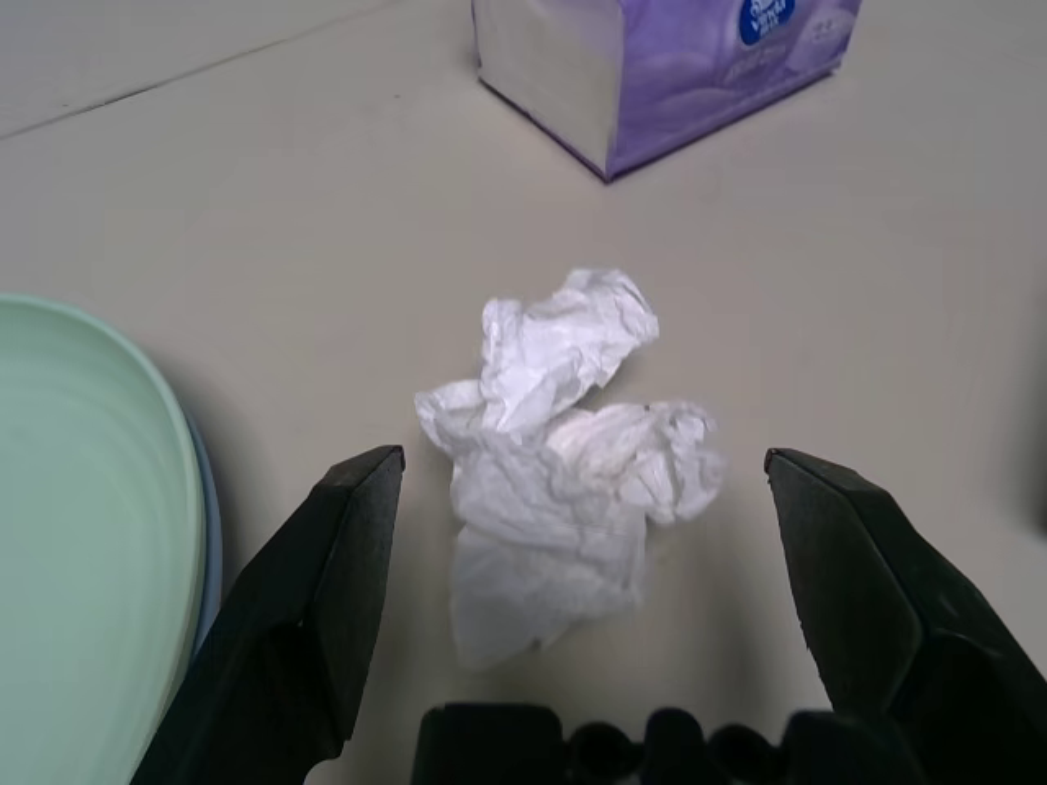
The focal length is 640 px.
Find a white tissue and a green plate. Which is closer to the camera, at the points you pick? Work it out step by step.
White tissue: pixel (558, 486), depth ≈ 12.7 cm
Green plate: pixel (100, 478), depth ≈ 16.0 cm
Comparison: 12.7 < 16.0
Closer: white tissue
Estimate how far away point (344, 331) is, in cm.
20.6
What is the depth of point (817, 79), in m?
0.263
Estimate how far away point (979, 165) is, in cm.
22.8
